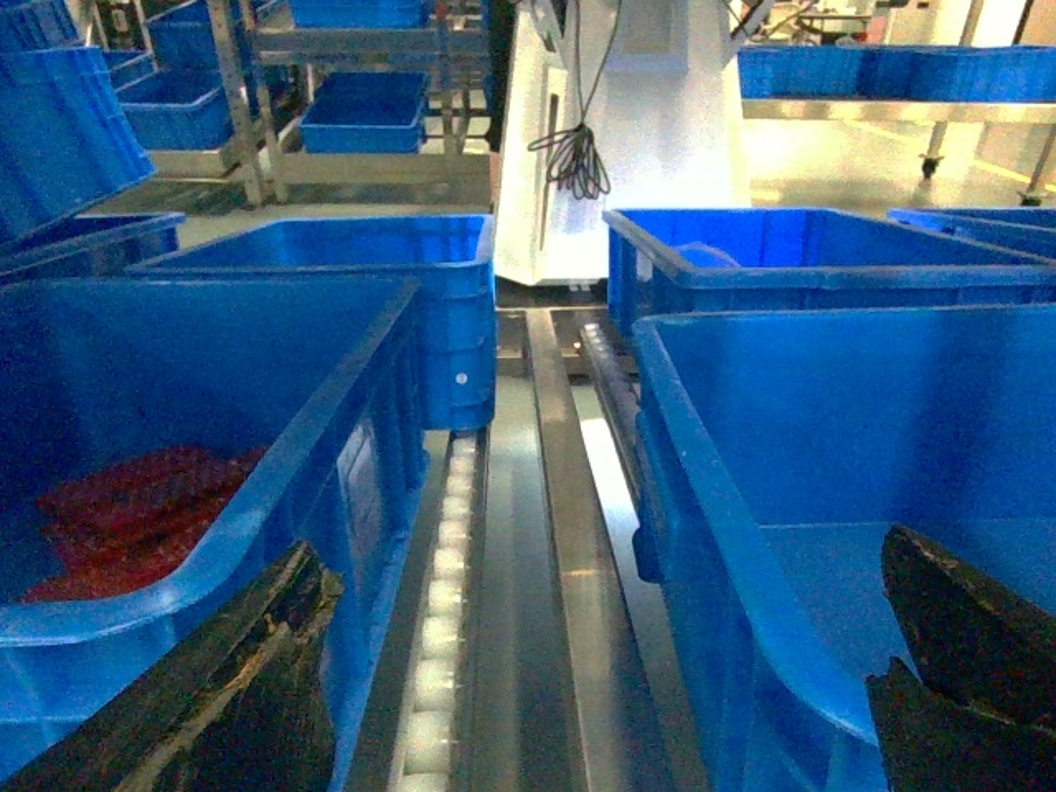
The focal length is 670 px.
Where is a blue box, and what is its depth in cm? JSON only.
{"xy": [677, 259], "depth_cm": 59.7}
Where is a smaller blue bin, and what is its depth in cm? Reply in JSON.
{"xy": [101, 246], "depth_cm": 74.7}
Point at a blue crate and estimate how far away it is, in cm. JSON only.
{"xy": [342, 400], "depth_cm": 30.7}
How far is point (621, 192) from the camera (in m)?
1.243
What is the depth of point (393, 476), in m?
0.447
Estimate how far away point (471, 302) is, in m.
0.592
